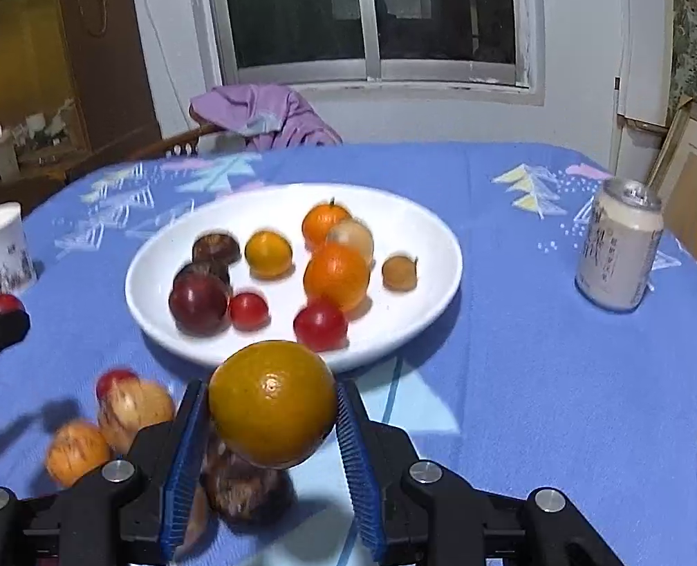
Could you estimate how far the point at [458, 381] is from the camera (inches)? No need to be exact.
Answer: 10 in.
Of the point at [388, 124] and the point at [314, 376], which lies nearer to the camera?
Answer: The point at [314, 376].
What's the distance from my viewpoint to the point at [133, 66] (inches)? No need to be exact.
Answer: 48 in.
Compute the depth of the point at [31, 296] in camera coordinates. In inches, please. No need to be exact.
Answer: 13 in.
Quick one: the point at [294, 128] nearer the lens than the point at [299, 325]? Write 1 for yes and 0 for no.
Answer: 0
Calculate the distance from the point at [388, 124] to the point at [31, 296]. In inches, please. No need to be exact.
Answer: 49 in.
